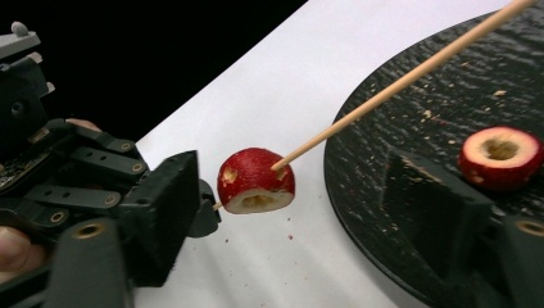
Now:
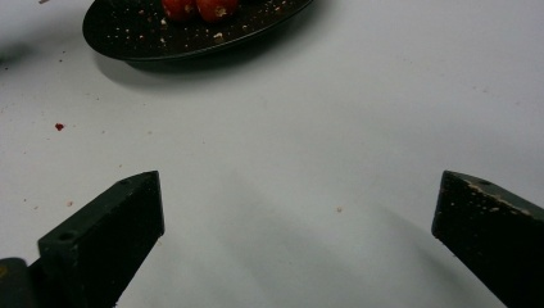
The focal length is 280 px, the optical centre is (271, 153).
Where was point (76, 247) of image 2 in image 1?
on the gripper
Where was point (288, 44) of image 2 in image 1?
out of view
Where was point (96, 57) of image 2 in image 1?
[346, 238]
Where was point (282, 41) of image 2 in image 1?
out of view
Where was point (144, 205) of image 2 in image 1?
on the gripper
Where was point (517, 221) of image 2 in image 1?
on the gripper
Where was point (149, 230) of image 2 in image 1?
on the gripper
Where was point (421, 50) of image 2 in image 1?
out of view
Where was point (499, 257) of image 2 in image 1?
on the gripper
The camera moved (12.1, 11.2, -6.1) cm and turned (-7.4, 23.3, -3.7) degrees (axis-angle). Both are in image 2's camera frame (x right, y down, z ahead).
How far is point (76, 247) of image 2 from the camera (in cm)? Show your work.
Same point in image 1: it moves with the camera, so can't triangulate
Depth by eye ≈ 5.2 cm
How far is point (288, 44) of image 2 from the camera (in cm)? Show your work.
Same point in image 1: out of view, so can't triangulate
Depth by eye ≈ 20.1 cm
